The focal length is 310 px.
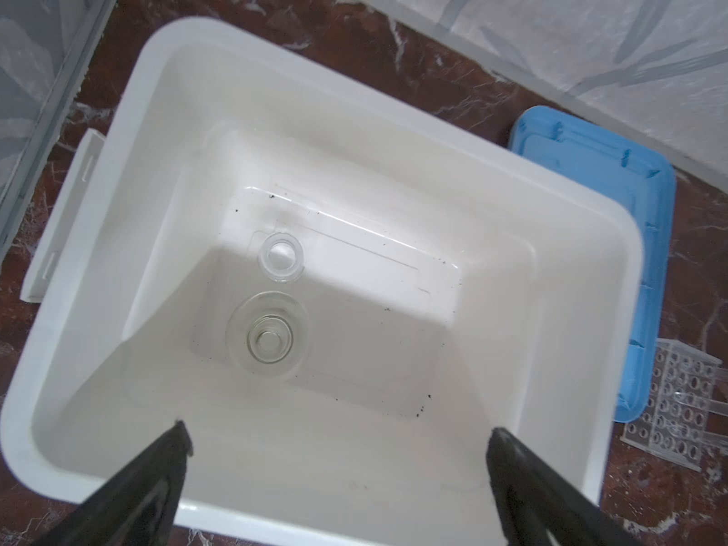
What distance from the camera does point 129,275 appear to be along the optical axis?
6.87 inches

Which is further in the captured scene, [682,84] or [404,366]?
[682,84]

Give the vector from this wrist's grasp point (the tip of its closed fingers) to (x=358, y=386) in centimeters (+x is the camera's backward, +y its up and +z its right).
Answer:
(-24.8, -6.7, 0.2)

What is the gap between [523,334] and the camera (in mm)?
273

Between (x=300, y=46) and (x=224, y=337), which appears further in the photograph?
(x=300, y=46)

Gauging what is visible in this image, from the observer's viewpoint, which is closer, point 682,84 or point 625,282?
point 625,282

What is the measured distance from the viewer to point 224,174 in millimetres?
271

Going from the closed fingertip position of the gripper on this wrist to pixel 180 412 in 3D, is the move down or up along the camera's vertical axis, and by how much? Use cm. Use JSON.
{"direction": "down", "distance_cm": 4.2}

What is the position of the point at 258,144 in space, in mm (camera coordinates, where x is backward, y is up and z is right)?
(-240, 97, -86)

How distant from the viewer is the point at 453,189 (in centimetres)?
23.3

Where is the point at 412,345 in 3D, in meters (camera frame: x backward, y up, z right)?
(-0.360, -0.078, 0.053)

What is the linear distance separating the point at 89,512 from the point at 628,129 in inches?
25.84

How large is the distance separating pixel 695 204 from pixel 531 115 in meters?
0.294

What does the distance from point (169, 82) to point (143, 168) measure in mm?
46

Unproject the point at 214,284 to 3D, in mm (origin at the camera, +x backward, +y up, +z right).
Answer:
(-308, -11, -157)

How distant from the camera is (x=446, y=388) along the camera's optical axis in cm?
35.1

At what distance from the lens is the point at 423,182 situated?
0.761 ft

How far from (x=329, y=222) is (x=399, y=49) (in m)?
0.220

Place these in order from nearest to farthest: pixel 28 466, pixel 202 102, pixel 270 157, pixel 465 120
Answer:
pixel 28 466, pixel 202 102, pixel 270 157, pixel 465 120

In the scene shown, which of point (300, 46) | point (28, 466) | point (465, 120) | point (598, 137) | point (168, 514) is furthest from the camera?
point (598, 137)

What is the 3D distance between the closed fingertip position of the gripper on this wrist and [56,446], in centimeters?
15.0

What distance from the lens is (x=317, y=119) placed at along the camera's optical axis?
0.193 metres

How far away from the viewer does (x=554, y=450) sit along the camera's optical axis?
0.222m

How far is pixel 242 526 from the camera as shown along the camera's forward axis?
0.490 ft

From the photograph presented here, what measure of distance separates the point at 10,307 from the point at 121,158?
0.838 ft

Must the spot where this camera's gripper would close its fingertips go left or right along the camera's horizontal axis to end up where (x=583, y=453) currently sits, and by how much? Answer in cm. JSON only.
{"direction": "right", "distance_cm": 14.6}
